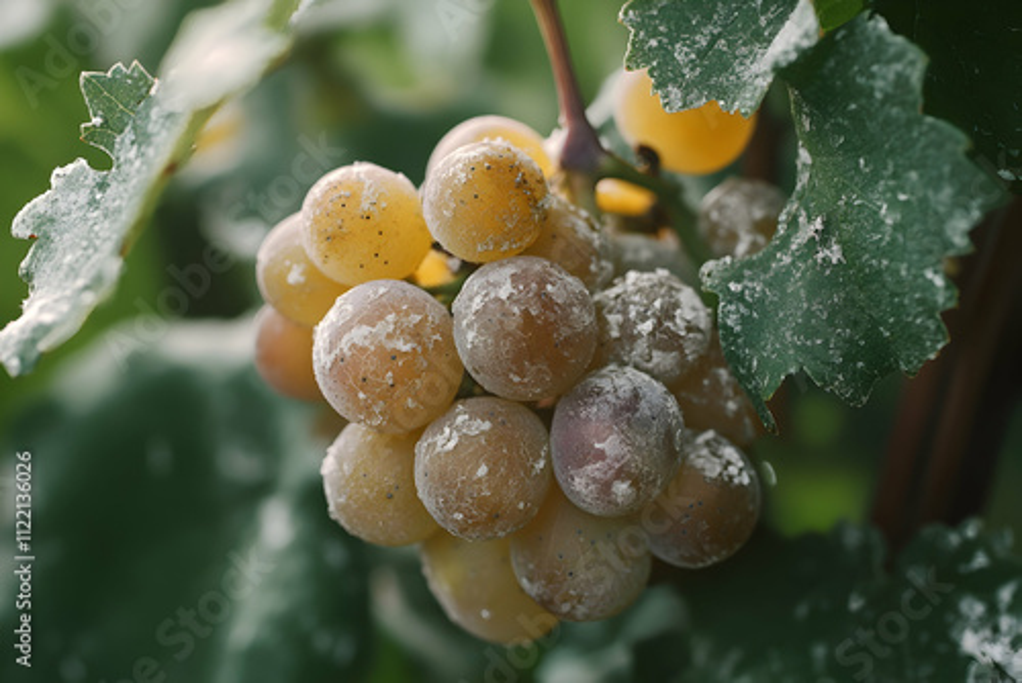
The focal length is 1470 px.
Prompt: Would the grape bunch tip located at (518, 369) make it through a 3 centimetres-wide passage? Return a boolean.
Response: False

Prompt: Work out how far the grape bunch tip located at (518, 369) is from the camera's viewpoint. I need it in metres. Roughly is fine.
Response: 0.16 metres.

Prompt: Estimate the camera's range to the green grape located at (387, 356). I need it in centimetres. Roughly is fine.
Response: 17 centimetres.

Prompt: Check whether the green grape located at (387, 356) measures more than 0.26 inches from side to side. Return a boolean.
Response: True

